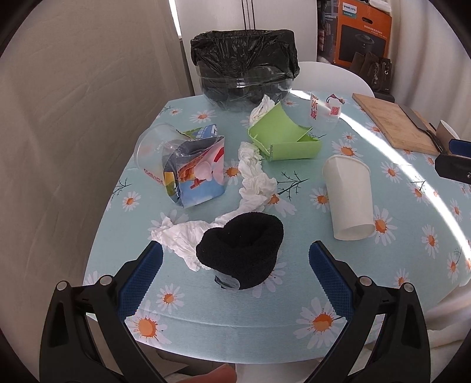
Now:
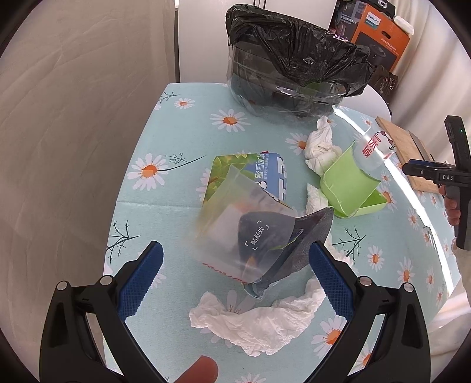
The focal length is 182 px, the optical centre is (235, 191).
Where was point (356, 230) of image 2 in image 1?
[295, 173]
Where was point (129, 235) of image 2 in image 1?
[126, 184]
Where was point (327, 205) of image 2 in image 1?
[253, 150]
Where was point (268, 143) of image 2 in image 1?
[225, 125]
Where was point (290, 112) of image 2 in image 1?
[242, 100]
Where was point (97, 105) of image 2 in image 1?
[119, 122]
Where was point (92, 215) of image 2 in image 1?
hidden
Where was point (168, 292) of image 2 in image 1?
[137, 213]
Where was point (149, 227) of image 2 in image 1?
[138, 178]
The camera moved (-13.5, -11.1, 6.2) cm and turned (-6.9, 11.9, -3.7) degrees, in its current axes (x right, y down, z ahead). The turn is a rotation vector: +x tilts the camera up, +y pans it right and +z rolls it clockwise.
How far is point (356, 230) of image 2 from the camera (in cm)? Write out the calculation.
In image 1: (295, 173)
Lens distortion: too large to triangulate
Estimated depth ≈ 21.4 cm
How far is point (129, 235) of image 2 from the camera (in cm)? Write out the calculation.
In image 1: (126, 184)
Lens distortion: too large to triangulate
Estimated depth ≈ 18.0 cm
